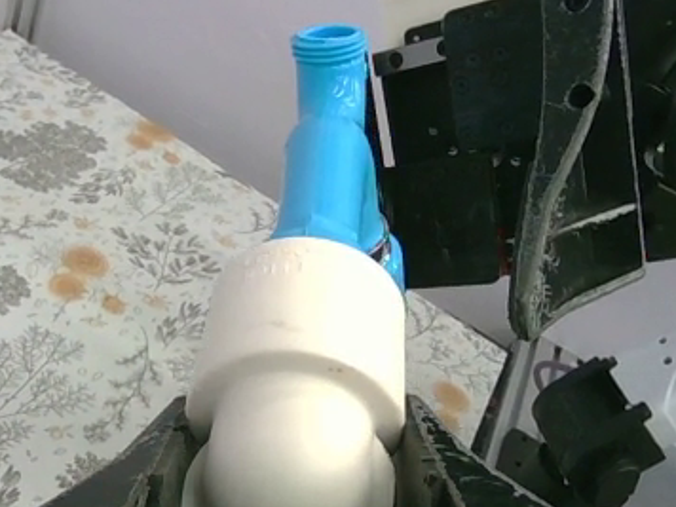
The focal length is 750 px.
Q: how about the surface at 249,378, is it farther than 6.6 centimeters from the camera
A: Yes
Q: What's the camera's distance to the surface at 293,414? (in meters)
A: 0.110
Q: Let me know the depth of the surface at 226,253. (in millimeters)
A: 731
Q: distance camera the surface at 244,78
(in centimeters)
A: 87.3
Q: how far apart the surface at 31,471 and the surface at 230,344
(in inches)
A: 15.2
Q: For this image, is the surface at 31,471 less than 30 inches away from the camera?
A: Yes
